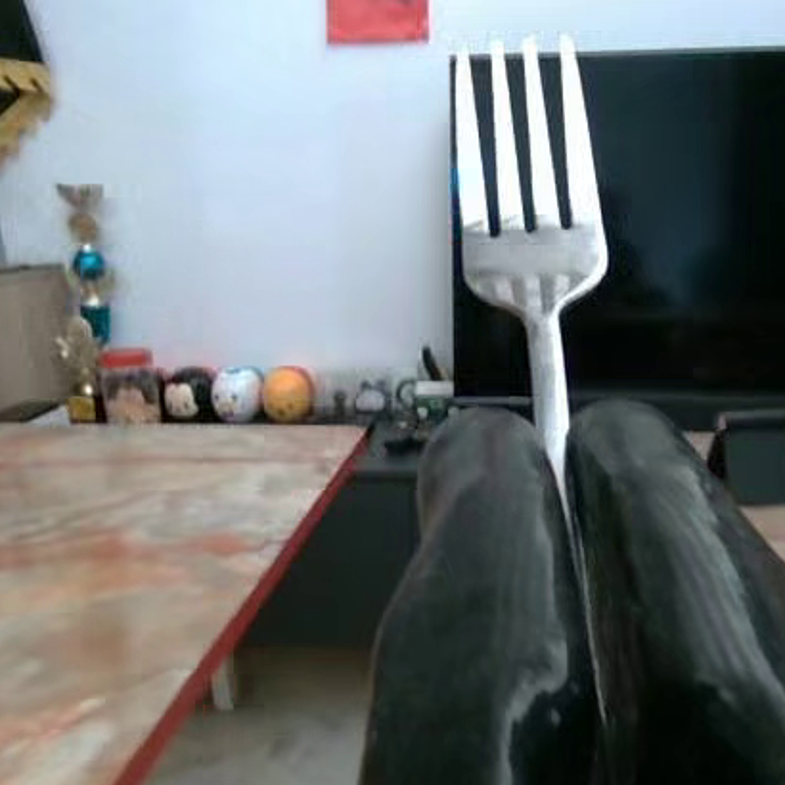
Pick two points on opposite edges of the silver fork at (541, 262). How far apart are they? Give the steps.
Real size ~ 2.3 cm
Edge pixels: (465, 267), (606, 258)
Apparent size = sqrt((606 - 465)**2 + (267 - 258)**2) = 141 px
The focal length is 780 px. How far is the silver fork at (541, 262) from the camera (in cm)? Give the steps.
Distance from the camera = focal length * real size / apparent size = 780 * 2.3 / 141 = 12.7 cm
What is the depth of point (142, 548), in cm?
60.3
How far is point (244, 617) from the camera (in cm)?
51.8
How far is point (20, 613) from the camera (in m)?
0.505
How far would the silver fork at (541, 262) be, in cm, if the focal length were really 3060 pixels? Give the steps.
Distance from the camera = focal length * real size / apparent size = 3060 * 2.3 / 141 = 49.9 cm
